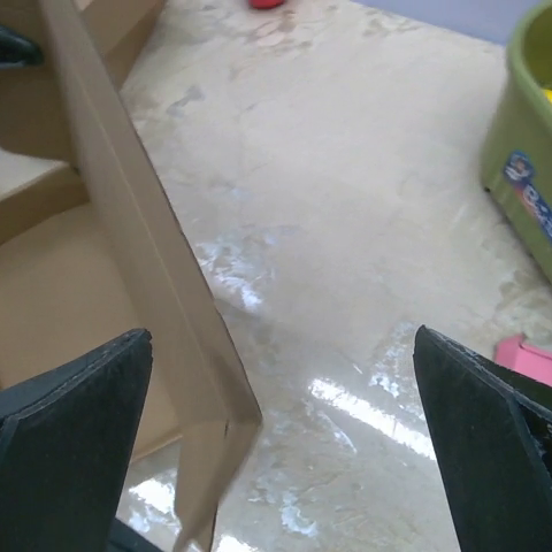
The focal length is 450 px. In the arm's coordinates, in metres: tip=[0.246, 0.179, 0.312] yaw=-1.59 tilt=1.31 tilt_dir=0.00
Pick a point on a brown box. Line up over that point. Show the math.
Brown box: at (75, 259)
Spot straight below the gripper: (313, 436)
Offset right in the image ≈ -0.237 m
Offset up in the image ≈ 0.170 m
Image right, in the arm's axes = (cos(yaw), sin(yaw)) = (cos(-1.59), sin(-1.59)) = (-0.019, -1.000)
Image up, in the arm's axes = (-sin(yaw), cos(yaw)) = (1.000, -0.019)
Move = offset right × image right + offset up × image up = -0.237 × (-0.019, -1.000) + 0.170 × (1.000, -0.019) = (0.175, 0.234) m
New position = tip + move = (0.246, 0.179) + (0.175, 0.234) = (0.421, 0.413) m
Length of the move = √(0.175² + 0.234²) = 0.292 m
Lined up to begin with (within 0.02 m)? 0.292 ≥ 0.02, so no
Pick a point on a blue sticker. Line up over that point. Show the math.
Blue sticker: at (518, 169)
Spot straight below the gripper: (313, 436)
Offset right in the image ≈ 0.196 m
Offset up in the image ≈ 0.219 m
Image right, in the arm's axes = (cos(yaw), sin(yaw)) = (cos(-1.59), sin(-1.59)) = (-0.019, -1.000)
Image up, in the arm's axes = (-sin(yaw), cos(yaw)) = (1.000, -0.019)
Move = offset right × image right + offset up × image up = 0.196 × (-0.019, -1.000) + 0.219 × (1.000, -0.019) = (0.215, -0.200) m
New position = tip + move = (0.246, 0.179) + (0.215, -0.200) = (0.461, -0.021) m
Length of the move = √(0.215² + (-0.200)²) = 0.294 m
Lined up to begin with (within 0.02 m)? 0.294 ≥ 0.02, so no
